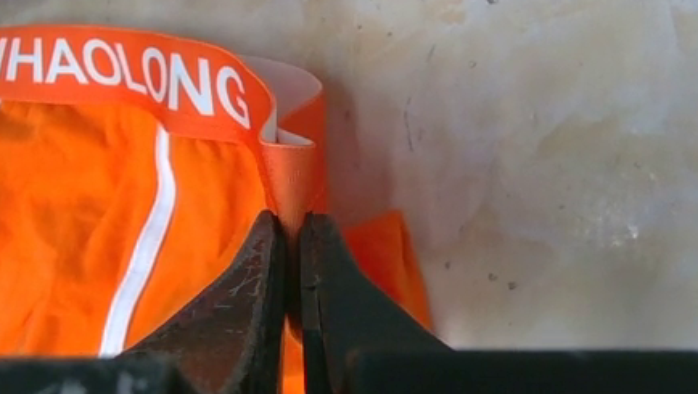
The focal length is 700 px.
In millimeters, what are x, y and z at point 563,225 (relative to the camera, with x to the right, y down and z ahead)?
(53, 7, 175)

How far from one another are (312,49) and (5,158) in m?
0.136

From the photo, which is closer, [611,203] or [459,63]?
[611,203]

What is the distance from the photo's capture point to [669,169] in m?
0.162

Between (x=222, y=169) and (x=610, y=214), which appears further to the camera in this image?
(x=222, y=169)

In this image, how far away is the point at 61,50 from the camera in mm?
248

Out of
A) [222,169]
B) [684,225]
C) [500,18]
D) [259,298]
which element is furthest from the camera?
[222,169]

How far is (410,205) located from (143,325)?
10.1 cm

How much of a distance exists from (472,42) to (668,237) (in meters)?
0.069

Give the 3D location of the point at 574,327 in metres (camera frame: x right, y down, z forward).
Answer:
(0.054, 0.031, 0.173)

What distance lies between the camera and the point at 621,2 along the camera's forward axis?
16.8cm

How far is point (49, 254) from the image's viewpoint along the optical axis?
0.256 metres

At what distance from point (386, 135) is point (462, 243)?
0.125ft

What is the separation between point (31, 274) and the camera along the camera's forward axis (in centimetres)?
26.2

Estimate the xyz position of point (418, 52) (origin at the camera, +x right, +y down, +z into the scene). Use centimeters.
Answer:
(2.0, -4.2, 19.7)

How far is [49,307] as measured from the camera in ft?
0.833

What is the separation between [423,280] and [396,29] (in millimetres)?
72

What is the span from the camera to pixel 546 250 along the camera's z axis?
6.96 inches

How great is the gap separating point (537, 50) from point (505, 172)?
0.107 feet

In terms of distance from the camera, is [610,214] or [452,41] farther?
[452,41]

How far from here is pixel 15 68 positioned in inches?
10.19

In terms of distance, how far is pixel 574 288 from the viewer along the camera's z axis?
173mm

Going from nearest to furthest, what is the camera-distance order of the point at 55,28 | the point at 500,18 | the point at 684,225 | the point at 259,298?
the point at 259,298 → the point at 684,225 → the point at 500,18 → the point at 55,28
